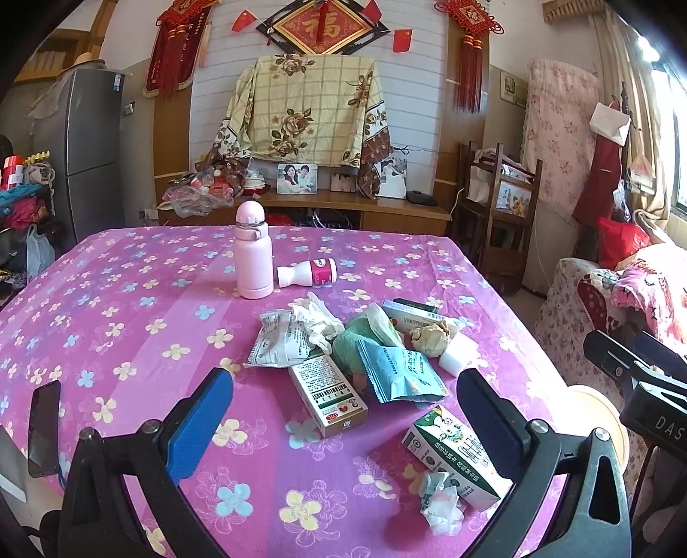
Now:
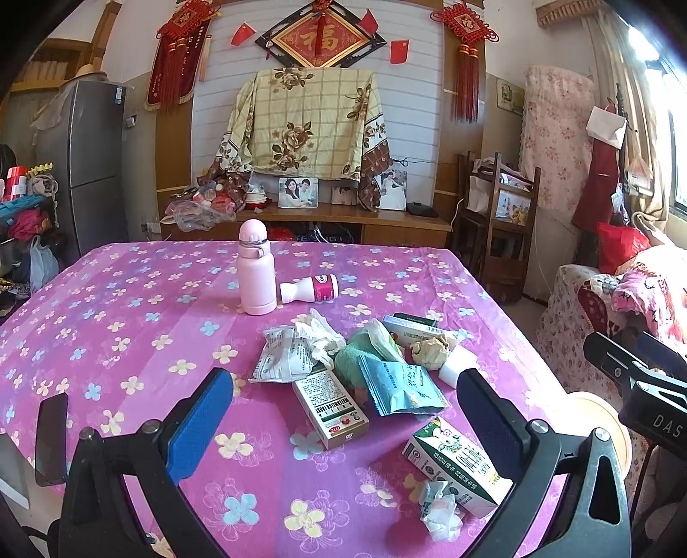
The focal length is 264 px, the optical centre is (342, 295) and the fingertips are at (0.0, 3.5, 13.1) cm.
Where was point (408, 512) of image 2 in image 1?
[408, 505]
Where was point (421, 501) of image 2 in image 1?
[421, 493]
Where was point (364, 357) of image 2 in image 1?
[363, 341]
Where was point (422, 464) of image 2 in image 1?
[422, 454]
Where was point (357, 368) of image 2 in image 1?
[355, 352]
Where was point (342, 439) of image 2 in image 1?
[340, 427]
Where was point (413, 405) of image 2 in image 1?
[414, 392]
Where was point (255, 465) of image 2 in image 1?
[249, 454]
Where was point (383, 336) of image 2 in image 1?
[382, 320]
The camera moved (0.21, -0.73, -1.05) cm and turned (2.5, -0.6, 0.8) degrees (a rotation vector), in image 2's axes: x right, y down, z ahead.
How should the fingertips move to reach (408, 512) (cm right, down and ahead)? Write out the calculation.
Same point in image 1: (408, 505)
Lens distortion: too large to triangulate
Estimated depth ≈ 18.1 cm
Right of the camera ≈ 6.2 cm
Down from the camera ≈ 20.7 cm
From the fingertips = (right, down, depth) - fingertips = (6.2, 20.7, 18.1) - (0.0, 3.5, 13.1) = (6.2, 17.2, 5.0) cm
Would closing now pinch that exact spot? no
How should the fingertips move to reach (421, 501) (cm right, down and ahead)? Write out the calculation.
Same point in image 1: (421, 493)
Lens distortion: too large to triangulate
Estimated depth ≈ 18.3 cm
Right of the camera ≈ 7.3 cm
Down from the camera ≈ 19.4 cm
From the fingertips = (right, down, depth) - fingertips = (7.3, 19.4, 18.3) - (0.0, 3.5, 13.1) = (7.3, 15.9, 5.2) cm
Would closing now pinch that exact spot? no
